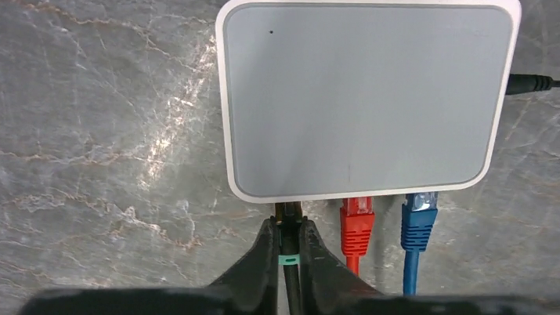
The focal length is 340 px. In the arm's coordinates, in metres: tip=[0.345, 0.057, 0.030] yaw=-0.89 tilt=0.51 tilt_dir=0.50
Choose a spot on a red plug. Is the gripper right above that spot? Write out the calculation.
Red plug: at (358, 216)
Going straight down, the gripper lands at: (291, 228)
Offset right in the image ≈ 0.030 m
Offset up in the image ≈ 0.002 m
Image right, in the arm's axes = (cos(yaw), sin(yaw)) = (cos(-0.89), sin(-0.89)) = (0.629, -0.777)
Image up, in the arm's axes = (-sin(yaw), cos(yaw)) = (0.777, 0.629)
Move = offset right × image right + offset up × image up = 0.030 × (0.629, -0.777) + 0.002 × (0.777, 0.629) = (0.020, -0.022) m
Goal = tip + move = (0.345, 0.057) + (0.020, -0.022) = (0.365, 0.035) m
Distance to move = √(0.020² + (-0.022)²) = 0.030 m
Lined up (within 0.02 m)? 0.030 ≥ 0.02, so no
